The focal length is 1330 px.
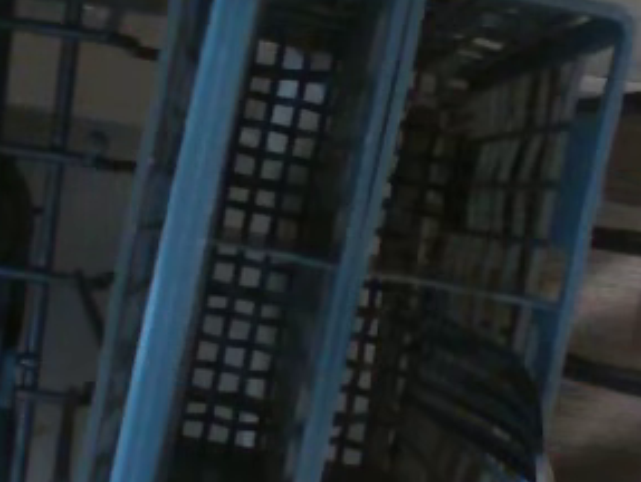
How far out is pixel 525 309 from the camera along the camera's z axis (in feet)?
0.920

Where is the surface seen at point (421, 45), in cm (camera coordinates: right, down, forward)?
(2.4, -4.7, 33.0)

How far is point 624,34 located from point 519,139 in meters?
0.058

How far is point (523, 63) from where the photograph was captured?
321mm

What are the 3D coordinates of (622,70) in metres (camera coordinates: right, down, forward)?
(0.057, -0.032, 0.258)

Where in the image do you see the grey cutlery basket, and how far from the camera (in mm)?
(311, 416), 250 mm

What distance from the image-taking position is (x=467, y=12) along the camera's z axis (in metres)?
0.277

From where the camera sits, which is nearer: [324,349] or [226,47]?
[226,47]

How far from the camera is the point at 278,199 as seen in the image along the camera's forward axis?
0.388m

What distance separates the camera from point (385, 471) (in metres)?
0.381

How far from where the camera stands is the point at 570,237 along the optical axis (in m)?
0.259

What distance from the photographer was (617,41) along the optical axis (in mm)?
261

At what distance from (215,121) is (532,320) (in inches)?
4.83

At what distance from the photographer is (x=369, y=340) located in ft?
1.255

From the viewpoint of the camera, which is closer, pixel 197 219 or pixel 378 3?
pixel 197 219

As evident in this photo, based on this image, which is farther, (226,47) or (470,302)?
(470,302)

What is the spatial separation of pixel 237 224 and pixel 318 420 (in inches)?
6.13

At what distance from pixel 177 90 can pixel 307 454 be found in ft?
0.247
